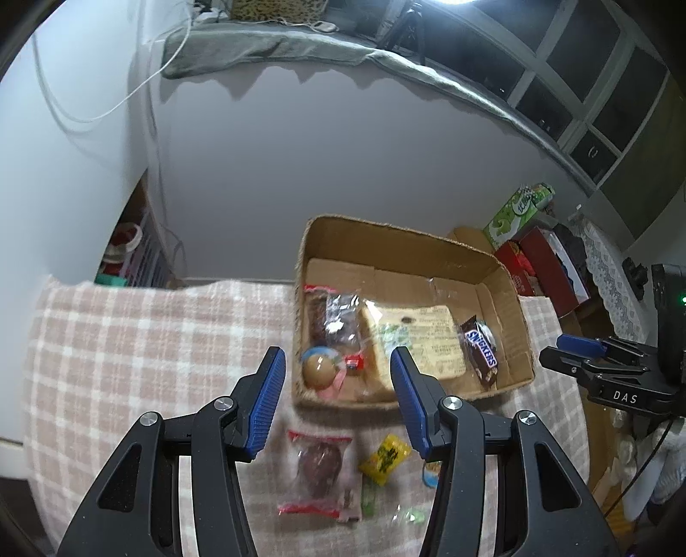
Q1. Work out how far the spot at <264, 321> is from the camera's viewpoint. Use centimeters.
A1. 24.3 cm

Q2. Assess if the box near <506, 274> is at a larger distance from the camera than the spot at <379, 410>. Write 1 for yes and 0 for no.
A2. 1

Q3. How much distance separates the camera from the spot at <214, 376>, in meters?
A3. 0.202 m

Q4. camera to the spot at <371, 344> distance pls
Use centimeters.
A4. 22.1 cm

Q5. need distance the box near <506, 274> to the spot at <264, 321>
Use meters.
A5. 0.294 m

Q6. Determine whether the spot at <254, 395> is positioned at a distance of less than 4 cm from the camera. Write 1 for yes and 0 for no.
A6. 0

